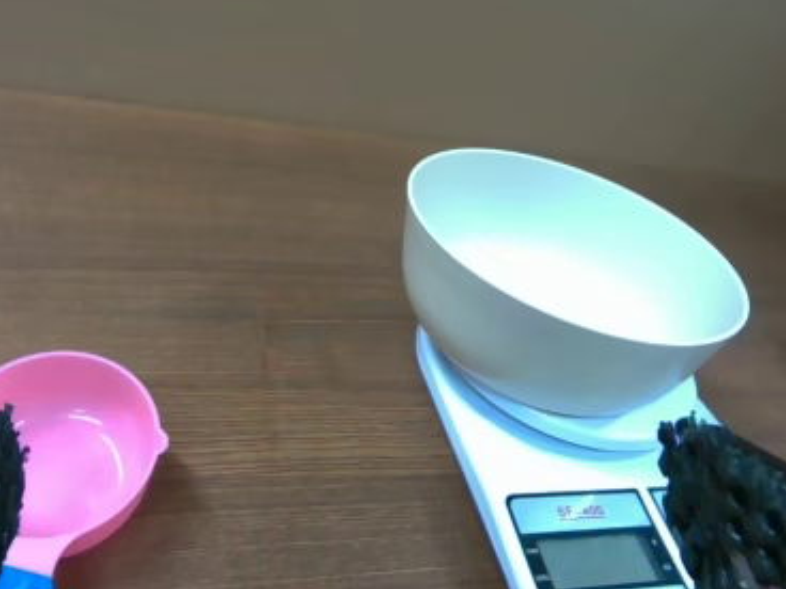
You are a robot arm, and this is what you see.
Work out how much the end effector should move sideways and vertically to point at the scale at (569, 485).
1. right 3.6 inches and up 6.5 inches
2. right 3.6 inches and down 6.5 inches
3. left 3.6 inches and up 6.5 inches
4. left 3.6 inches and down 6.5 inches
2
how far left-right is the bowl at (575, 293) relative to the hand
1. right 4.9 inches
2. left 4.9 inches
1
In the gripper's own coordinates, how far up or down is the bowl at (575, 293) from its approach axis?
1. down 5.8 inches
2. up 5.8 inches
1
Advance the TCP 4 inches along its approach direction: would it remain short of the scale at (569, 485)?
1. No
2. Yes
2
